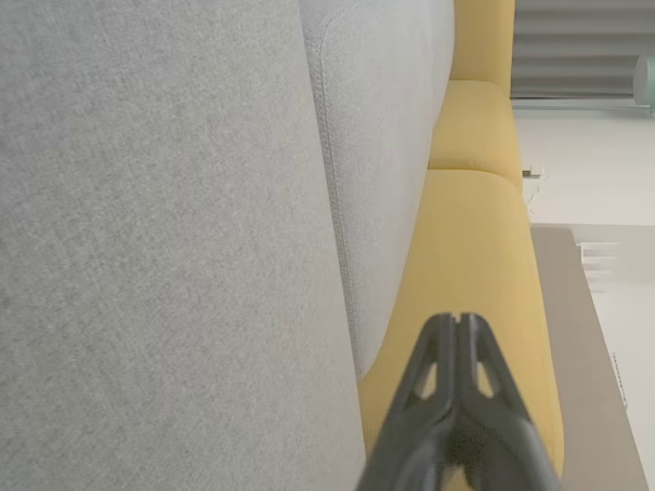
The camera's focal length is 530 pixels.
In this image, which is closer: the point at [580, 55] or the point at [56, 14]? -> point at [56, 14]
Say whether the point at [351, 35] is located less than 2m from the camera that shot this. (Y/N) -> Y
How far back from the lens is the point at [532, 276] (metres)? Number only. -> 1.22
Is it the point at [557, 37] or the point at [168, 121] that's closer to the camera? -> point at [168, 121]
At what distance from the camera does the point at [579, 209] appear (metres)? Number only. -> 2.07
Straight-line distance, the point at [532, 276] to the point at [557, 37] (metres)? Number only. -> 2.76
